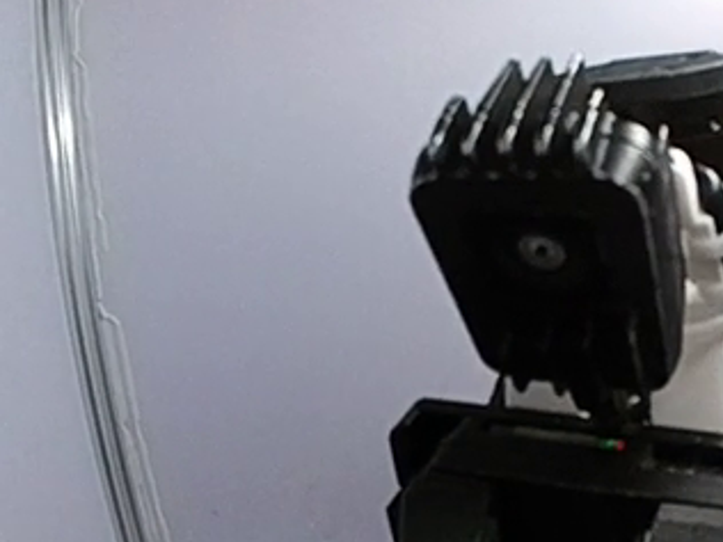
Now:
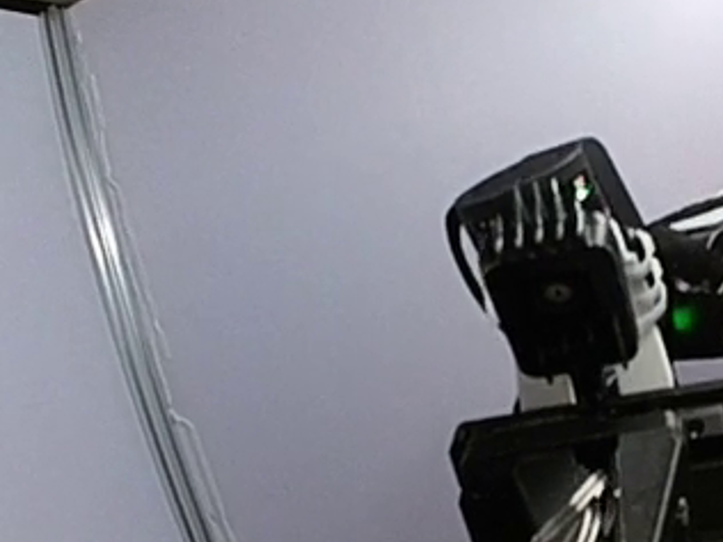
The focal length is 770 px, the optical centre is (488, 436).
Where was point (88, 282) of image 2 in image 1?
[35, 156]
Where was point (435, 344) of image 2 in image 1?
[384, 271]
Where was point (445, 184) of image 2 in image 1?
[421, 108]
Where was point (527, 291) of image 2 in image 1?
moved
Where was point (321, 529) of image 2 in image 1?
[236, 449]
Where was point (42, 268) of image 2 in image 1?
out of view
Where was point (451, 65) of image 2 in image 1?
out of view
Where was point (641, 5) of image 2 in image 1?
out of view
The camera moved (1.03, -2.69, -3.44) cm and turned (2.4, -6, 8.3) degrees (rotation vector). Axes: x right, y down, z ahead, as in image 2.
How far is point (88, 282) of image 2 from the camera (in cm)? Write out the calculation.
Same point in image 1: (35, 156)
Lens distortion: too large to triangulate
Estimated depth ≈ 88.5 cm
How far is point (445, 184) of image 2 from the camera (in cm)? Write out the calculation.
Same point in image 1: (421, 108)
Lens distortion: too large to triangulate
Estimated depth ≈ 78.2 cm
